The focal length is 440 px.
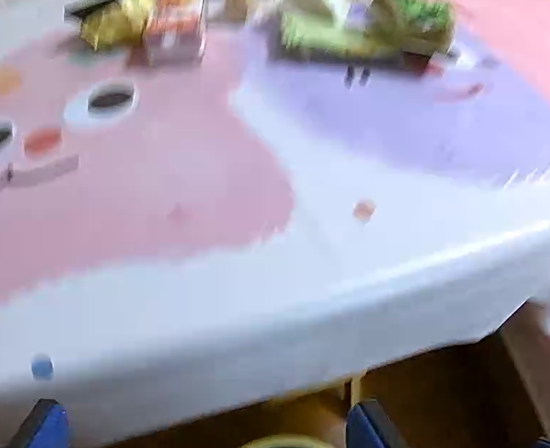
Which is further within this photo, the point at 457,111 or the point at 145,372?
the point at 457,111

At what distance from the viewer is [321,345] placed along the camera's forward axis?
27.2 cm

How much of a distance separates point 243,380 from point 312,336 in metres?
0.060

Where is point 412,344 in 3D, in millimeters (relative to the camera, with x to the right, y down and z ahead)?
(113, 93, 336)

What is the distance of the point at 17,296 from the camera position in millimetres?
229

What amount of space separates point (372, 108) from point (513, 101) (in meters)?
0.171

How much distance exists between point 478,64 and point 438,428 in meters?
0.713

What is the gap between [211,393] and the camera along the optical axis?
0.907ft

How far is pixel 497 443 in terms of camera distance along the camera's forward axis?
2.593 ft

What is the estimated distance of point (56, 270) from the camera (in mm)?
243

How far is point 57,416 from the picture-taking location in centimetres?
9.7

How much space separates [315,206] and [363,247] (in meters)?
0.041

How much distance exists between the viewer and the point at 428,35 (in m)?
0.372

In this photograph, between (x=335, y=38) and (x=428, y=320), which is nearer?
(x=428, y=320)

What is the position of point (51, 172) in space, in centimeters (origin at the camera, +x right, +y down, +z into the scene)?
(-16.3, -4.2, 29.7)

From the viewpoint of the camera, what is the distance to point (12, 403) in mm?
200

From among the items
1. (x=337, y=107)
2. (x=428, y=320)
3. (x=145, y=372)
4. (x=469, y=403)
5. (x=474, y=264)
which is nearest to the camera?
(x=145, y=372)

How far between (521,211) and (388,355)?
155 millimetres

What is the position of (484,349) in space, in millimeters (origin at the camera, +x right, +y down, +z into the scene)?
(399, 215, 738)

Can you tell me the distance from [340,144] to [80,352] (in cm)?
22.7

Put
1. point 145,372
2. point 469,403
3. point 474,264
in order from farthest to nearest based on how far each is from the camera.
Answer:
point 469,403
point 474,264
point 145,372

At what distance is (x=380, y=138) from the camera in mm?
331
